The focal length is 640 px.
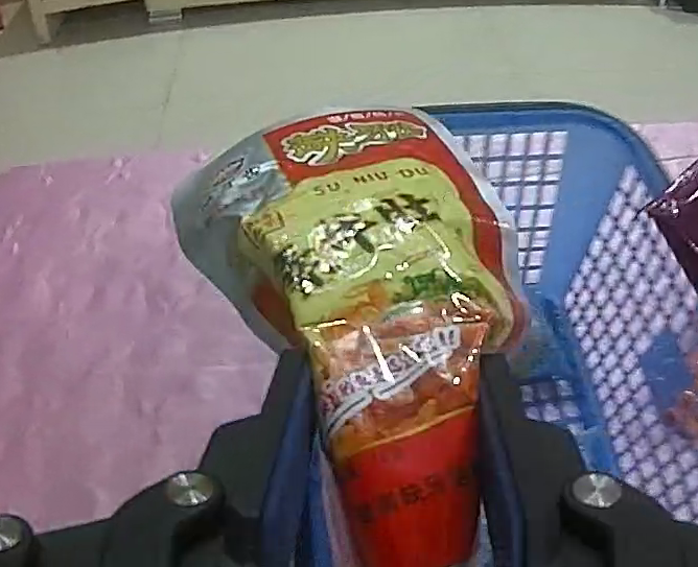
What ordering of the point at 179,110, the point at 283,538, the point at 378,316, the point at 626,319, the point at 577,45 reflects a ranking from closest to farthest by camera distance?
the point at 283,538, the point at 378,316, the point at 626,319, the point at 179,110, the point at 577,45

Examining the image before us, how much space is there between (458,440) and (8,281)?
1.309ft

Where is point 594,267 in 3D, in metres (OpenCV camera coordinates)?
(0.135, -0.007, 0.337)

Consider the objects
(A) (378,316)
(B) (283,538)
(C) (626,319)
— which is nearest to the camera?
(B) (283,538)

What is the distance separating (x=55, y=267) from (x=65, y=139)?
935mm

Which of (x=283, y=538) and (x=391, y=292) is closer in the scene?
(x=283, y=538)

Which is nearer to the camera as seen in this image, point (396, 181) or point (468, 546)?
point (468, 546)

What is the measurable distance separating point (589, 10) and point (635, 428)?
1.54 m

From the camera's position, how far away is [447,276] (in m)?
0.12

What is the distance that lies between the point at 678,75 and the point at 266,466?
61.68 inches

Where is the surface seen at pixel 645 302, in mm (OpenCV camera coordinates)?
(142, 12, 286)

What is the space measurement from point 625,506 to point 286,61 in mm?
1403

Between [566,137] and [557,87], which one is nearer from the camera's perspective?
[566,137]

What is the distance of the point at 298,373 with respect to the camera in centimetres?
11.1

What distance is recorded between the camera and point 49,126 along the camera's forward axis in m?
1.25

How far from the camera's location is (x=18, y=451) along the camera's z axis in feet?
1.07

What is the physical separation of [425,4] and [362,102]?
466mm

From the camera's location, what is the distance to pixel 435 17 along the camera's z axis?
4.863 ft

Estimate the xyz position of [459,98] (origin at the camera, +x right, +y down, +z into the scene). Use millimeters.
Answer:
(227, -380, 1271)

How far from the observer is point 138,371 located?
365 mm

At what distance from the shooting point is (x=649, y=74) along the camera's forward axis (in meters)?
1.33

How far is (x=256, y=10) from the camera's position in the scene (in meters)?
1.53

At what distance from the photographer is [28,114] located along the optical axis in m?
1.28
